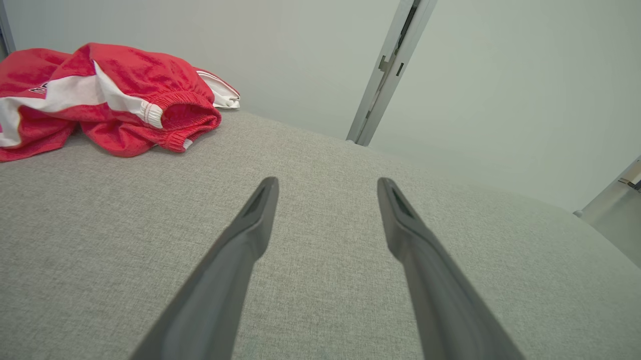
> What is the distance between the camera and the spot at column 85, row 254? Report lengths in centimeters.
17.0
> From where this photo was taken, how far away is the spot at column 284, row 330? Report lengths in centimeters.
17.2
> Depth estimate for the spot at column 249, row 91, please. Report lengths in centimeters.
68.4
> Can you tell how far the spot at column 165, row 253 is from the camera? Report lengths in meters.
0.188
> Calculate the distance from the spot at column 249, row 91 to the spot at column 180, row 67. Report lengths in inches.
15.9
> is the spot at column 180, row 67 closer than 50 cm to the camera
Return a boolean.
True
